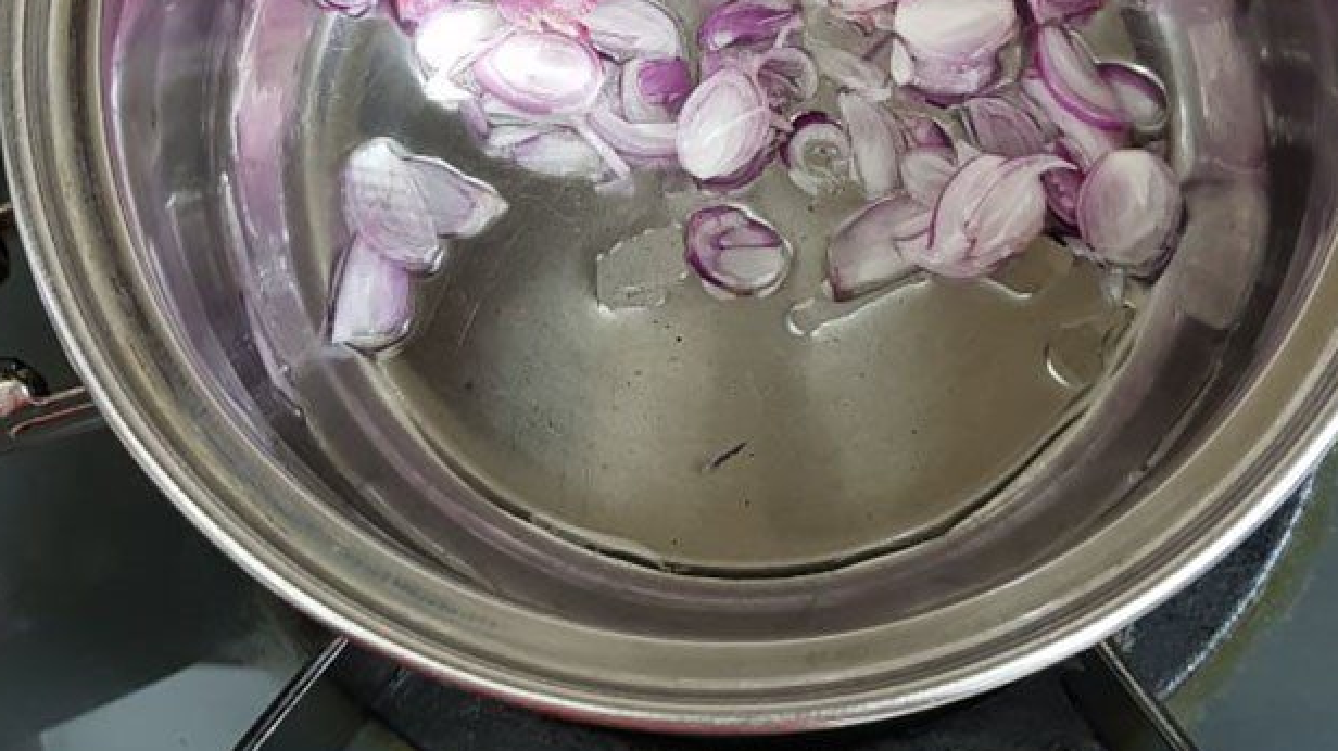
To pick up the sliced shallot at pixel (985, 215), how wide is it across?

Around 1.6 centimeters

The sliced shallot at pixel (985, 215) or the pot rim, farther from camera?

The sliced shallot

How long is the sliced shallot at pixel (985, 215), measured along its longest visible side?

Around 2.7 centimeters

